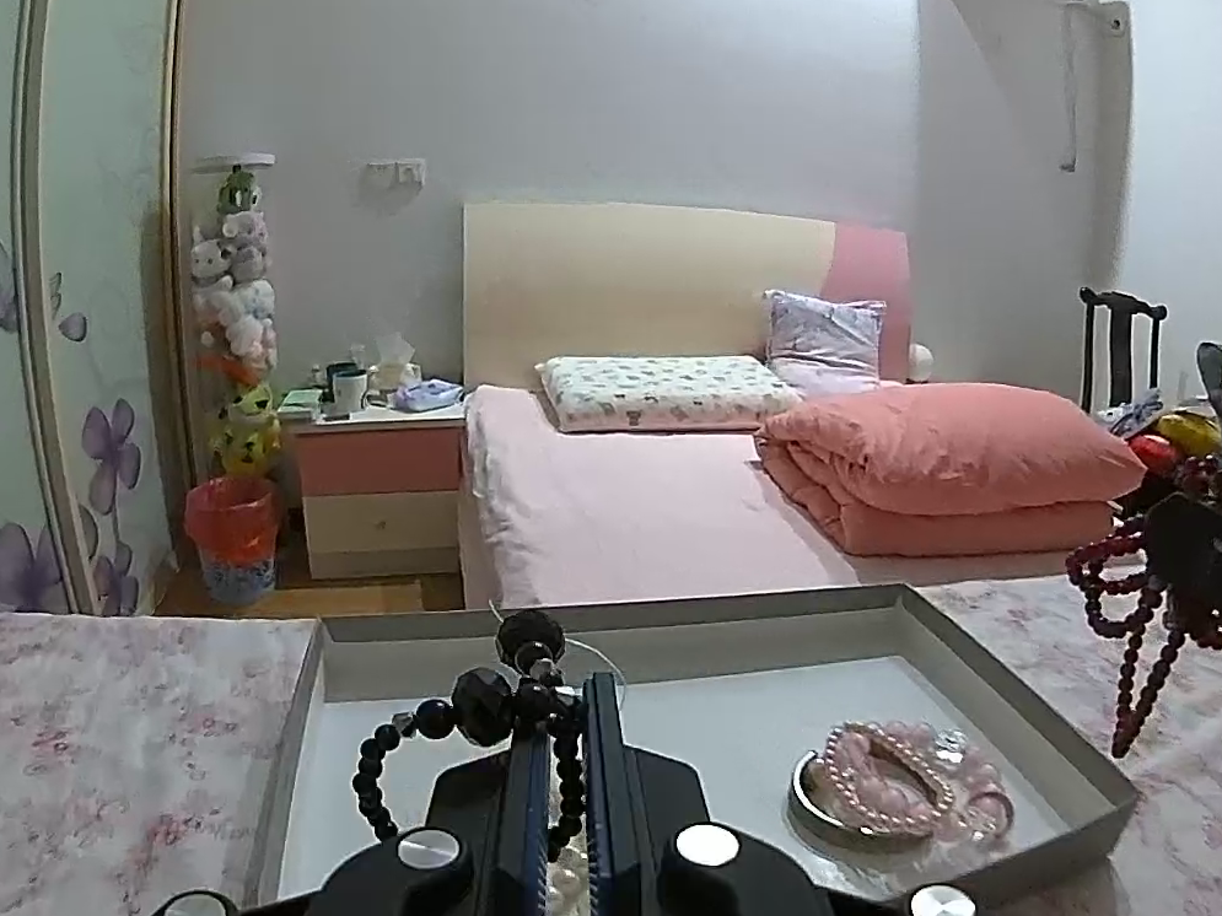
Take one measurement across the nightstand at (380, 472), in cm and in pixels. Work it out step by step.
True span ≈ 47.3 cm
Opposite edges: (376, 406), (388, 575)
Apparent span = √((388 − 376)² + (575 − 406)²) = 169 px
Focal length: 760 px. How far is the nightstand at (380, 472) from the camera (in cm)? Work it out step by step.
Depth = focal length × true span / apparent span = 760 × 47.3 / 169 = 212.7 cm
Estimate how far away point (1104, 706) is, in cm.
33.8
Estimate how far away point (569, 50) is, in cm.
200.5
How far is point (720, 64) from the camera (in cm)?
208.6
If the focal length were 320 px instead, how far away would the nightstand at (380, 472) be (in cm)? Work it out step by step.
Depth = focal length × true span / apparent span = 320 × 47.3 / 169 = 89.6 cm
